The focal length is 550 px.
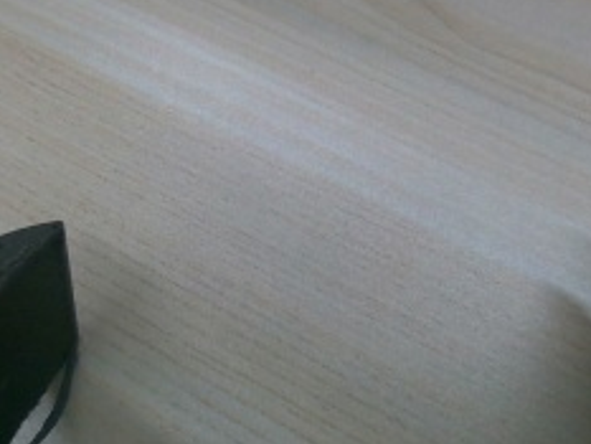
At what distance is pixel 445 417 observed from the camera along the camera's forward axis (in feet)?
0.30

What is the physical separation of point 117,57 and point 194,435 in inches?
3.31

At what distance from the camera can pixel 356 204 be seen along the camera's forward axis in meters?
0.11

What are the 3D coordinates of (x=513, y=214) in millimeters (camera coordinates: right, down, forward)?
(43, -2, 109)

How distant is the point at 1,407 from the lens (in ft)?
0.22

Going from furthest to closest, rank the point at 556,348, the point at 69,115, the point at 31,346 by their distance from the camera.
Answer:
the point at 69,115
the point at 556,348
the point at 31,346

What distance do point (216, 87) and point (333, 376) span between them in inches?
2.63

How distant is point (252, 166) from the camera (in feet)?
0.37

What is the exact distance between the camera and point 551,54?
12.6 centimetres

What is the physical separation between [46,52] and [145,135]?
0.04 meters

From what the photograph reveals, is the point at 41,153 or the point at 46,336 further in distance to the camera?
the point at 41,153

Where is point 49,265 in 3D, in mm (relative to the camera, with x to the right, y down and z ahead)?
(-34, 6, 75)

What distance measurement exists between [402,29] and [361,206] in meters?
0.05

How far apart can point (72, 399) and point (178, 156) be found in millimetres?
50

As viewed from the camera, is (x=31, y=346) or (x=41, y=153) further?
(x=41, y=153)

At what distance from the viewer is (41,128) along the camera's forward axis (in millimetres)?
117

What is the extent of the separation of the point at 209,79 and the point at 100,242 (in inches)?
1.72

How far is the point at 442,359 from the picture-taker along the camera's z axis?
97 mm

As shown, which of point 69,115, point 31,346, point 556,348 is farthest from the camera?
point 69,115

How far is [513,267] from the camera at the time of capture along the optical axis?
0.341 ft

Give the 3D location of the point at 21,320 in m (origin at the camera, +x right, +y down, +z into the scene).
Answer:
(-0.035, 0.012, 0.069)

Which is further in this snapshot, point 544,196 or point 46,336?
point 544,196

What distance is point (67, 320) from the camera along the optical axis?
0.276 ft
